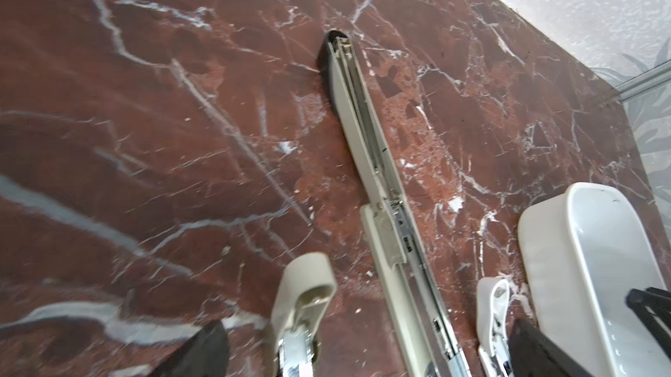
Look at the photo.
how much left or right till im lined up with the small white stapler located at 497,339
I need it in millimetres. Answer in JSON. Count left as positive.
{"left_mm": -112}
Is the small white stapler located at 497,339 beyond where the jaws end up after a 190 mm advance along their pointing direction? Answer in JSON.
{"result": false}
What's the sideways correction so the jaws line up with the long beige stapler located at 402,251, in millimetres? Answer in JSON. Count left as positive.
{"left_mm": -27}
How far forward along the tool axis does the long beige stapler located at 402,251 sit relative to the gripper's fingertips, in millimetres? Answer in JSON.
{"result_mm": 99}
